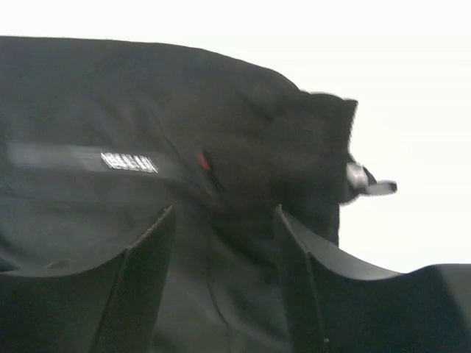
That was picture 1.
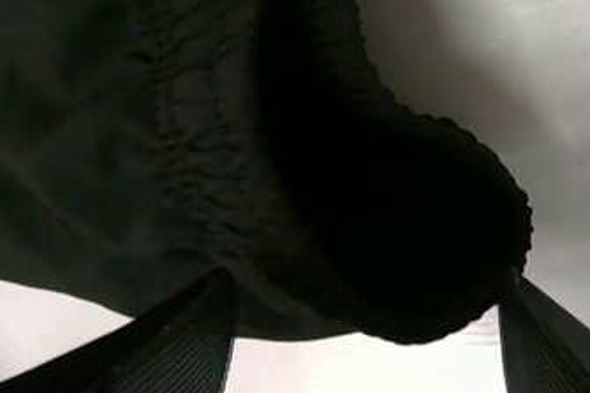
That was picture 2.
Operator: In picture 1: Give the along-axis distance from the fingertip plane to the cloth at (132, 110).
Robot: 8.0 cm ahead.
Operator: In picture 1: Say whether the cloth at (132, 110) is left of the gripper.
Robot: yes
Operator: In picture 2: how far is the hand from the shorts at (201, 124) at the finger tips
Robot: 4.8 cm from the fingertips.
